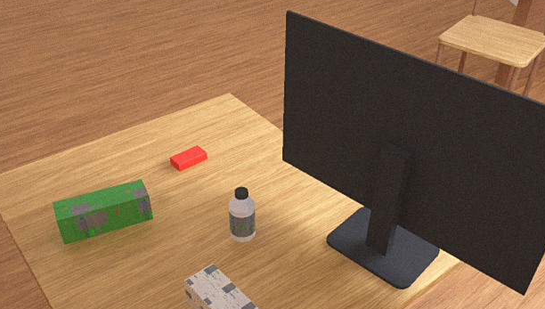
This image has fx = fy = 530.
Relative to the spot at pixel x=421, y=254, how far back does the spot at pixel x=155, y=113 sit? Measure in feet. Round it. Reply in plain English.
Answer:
Around 6 feet, I think.
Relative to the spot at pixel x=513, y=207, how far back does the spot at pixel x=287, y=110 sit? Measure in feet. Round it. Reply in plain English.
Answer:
Around 1 foot, I think.
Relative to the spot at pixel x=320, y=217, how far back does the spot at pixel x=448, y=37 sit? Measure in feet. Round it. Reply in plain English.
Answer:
Around 4 feet, I think.
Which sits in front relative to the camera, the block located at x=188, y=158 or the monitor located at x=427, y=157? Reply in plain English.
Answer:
The monitor.
